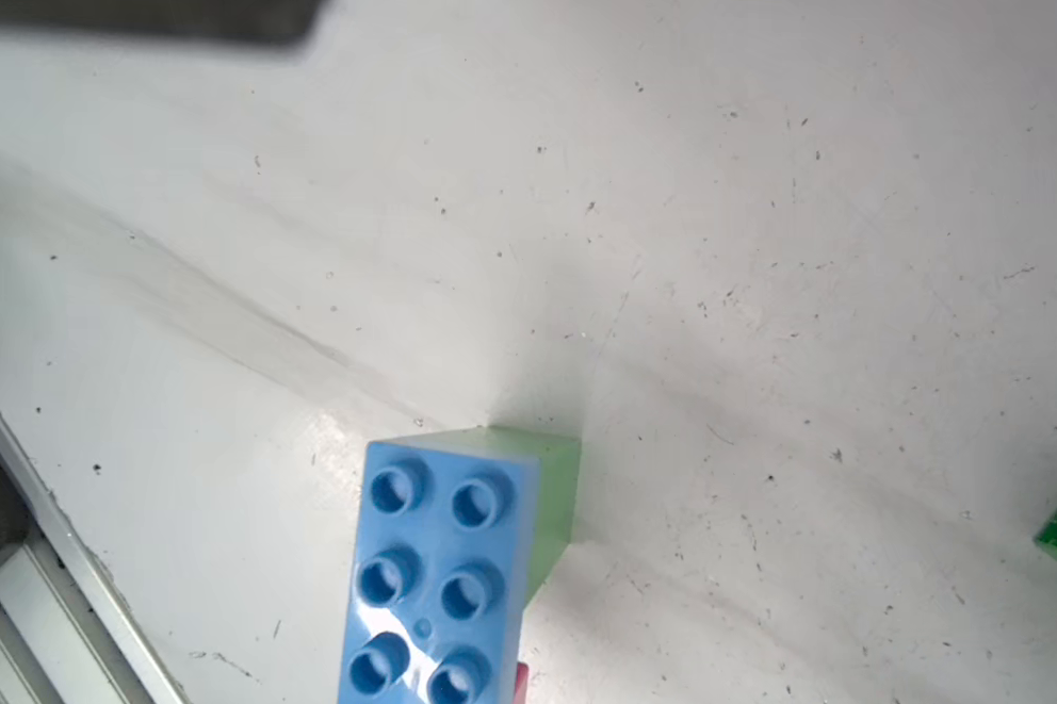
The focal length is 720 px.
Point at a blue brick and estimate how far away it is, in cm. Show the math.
Position in the image: (467, 503)
Opposite edges: (348, 606), (519, 629)
Size in the image = √((519 - 348)² + (629 - 606)²) = 173 px
Actual size ≈ 3.3 cm
Distance from the camera = focal length · actual size / size in the image = 720 · 3.3 / 173 = 13.7 cm
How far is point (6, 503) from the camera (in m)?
0.252
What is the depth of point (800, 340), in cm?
21.7
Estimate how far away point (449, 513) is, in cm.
13.4
